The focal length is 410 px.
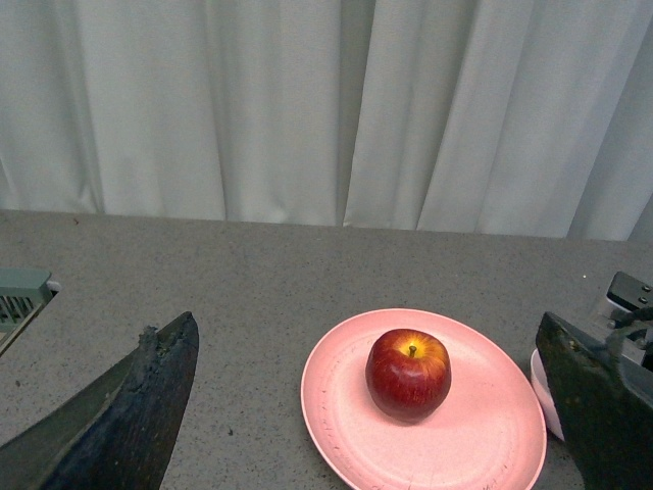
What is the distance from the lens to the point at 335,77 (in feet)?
1.866

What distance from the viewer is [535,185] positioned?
66.7 cm

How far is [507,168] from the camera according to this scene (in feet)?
2.148

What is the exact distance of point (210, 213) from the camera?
70.0cm

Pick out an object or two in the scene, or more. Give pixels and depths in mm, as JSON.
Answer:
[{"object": "plate", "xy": [458, 448], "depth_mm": 369}, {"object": "apple", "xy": [408, 372], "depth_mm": 350}]

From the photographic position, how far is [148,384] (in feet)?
0.245

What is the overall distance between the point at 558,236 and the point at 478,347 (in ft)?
1.284

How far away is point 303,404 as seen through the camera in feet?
1.208

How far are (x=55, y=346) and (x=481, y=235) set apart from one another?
2.117 feet

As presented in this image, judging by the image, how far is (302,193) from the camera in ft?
2.211

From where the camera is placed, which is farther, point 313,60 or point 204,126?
point 204,126

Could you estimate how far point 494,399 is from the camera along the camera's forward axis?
41.1 centimetres

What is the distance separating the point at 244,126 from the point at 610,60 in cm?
52.5

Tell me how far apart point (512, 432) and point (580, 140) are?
18.55 inches

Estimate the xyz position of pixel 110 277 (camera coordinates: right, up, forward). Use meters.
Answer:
(-0.298, -0.036, 0.561)

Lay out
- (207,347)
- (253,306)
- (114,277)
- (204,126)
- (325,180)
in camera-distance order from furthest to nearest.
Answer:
1. (325,180)
2. (204,126)
3. (114,277)
4. (253,306)
5. (207,347)

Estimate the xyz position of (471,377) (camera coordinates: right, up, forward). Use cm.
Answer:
(15.7, -13.5, 43.5)

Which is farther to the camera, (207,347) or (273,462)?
(207,347)
